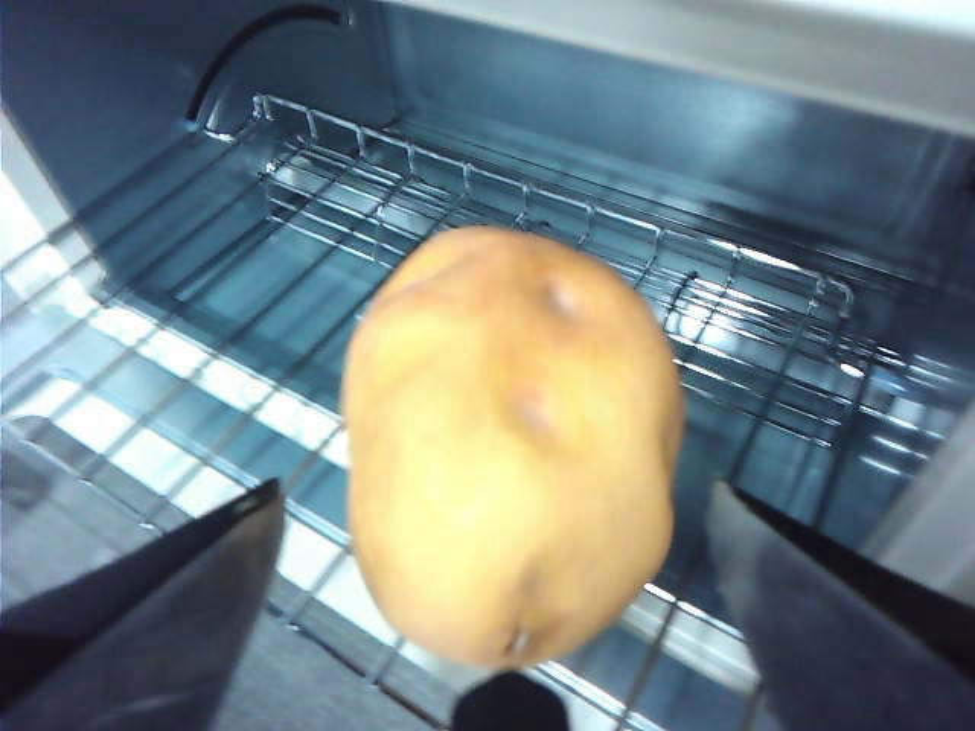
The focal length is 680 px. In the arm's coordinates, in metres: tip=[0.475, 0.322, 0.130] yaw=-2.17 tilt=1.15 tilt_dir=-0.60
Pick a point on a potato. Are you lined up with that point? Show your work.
Potato: at (515, 445)
Where the gripper would land if lowered vertically: (499, 495)
Error right in the picture ≈ 0.002 m
Error up in the picture ≈ -0.008 m (measured in the arm's xy plane; from this camera angle, the point appears above the landing spot)
Picture right, in the arm's axes = (cos(yaw), sin(yaw)) = (cos(-2.17), sin(-2.17)) = (-0.564, -0.826)
Picture up, in the arm's axes = (-sin(yaw), cos(yaw)) = (0.826, -0.564)
Move = error right × picture right + error up × picture up = 0.002 × (-0.564, -0.826) + (-0.008) × (0.826, -0.564) = (-0.008, 0.003) m
New position = tip + move = (0.475, 0.322) + (-0.008, 0.003) = (0.467, 0.325) m
Distance to move = √((-0.008)² + 0.003²) = 0.009 m
Lined up (within 0.02 m)? 0.009 < 0.02, so yes
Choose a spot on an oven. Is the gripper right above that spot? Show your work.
Oven: at (639, 107)
Where the gripper would land if lowered vertically: (499, 495)
Error right in the picture ≈ 0.060 m
Error up in the picture ≈ 0.218 m
Picture right, in the arm's axes = (cos(yaw), sin(yaw)) = (cos(-2.17), sin(-2.17)) = (-0.564, -0.826)
Picture up, in the arm's axes = (-sin(yaw), cos(yaw)) = (0.826, -0.564)
Move = error right × picture right + error up × picture up = 0.060 × (-0.564, -0.826) + 0.218 × (0.826, -0.564) = (0.146, -0.173) m
New position = tip + move = (0.475, 0.322) + (0.146, -0.173) = (0.621, 0.149) m
Distance to move = √(0.146² + (-0.173)²) = 0.226 m
Lined up (within 0.02 m)? 0.226 ≥ 0.02, so no
